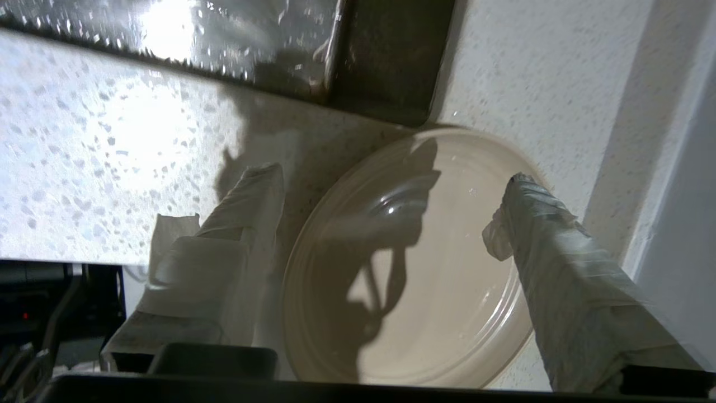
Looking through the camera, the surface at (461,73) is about 21.8 centimeters away.
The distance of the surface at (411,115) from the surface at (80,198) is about 17.7 centimeters.
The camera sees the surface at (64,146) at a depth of 16.4 centimeters.
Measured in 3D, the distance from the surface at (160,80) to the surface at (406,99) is 12.9 centimeters.
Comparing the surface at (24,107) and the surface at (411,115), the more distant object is the surface at (411,115).
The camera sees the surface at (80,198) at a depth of 17.0 centimeters.
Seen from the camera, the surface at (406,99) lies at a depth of 21.3 centimeters.
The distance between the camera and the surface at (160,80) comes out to 17.1 centimeters.
